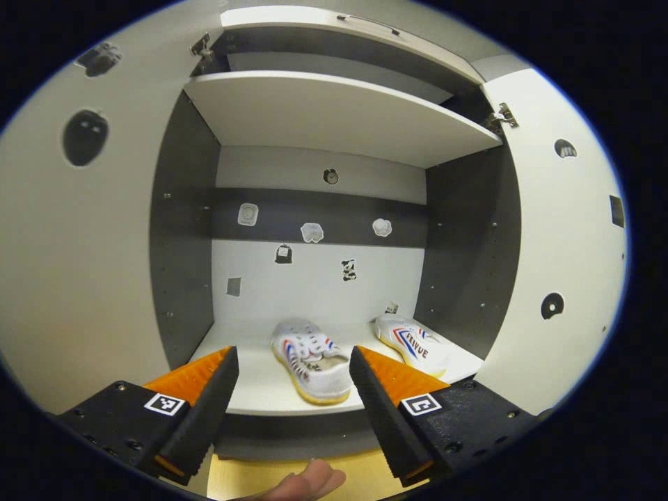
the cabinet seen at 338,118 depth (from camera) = 29.2 centimetres
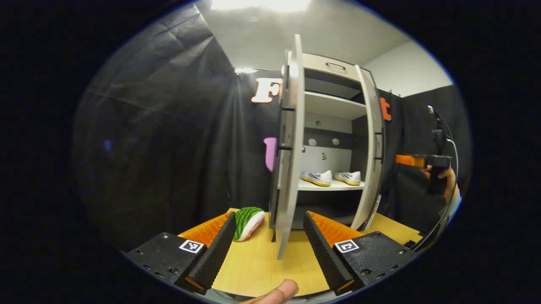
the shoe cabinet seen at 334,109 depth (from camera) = 65.1 centimetres
